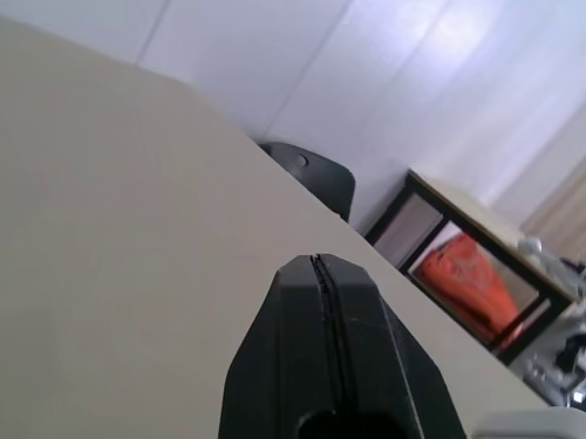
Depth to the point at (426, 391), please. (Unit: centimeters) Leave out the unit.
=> 6.3
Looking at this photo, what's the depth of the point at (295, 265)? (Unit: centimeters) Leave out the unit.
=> 8.9
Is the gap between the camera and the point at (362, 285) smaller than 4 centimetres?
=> nope
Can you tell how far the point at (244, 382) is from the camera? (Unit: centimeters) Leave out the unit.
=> 6.5
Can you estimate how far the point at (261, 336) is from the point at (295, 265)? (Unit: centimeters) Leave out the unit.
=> 2.2
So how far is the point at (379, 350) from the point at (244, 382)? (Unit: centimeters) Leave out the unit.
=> 2.0
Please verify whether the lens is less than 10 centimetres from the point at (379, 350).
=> yep
